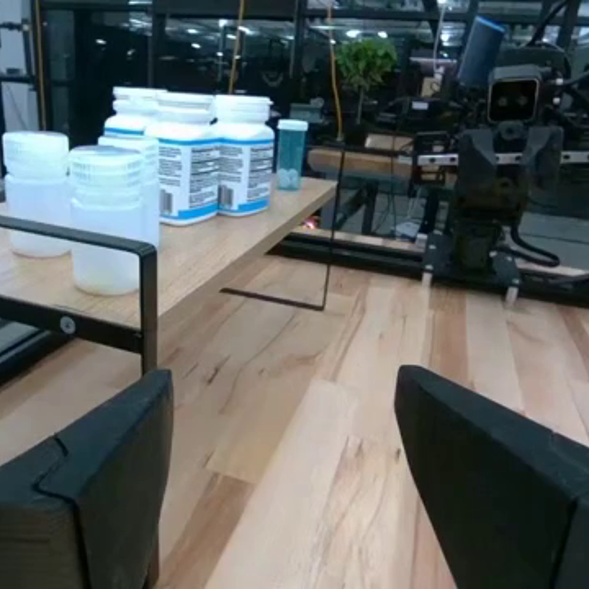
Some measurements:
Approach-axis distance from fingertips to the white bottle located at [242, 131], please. 0.291 meters forward.
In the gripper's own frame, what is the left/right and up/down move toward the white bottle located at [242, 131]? 0.006 meters left; 0.040 meters up.
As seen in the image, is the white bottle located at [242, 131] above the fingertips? Yes.
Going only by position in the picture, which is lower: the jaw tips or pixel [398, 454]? Pixel [398, 454].
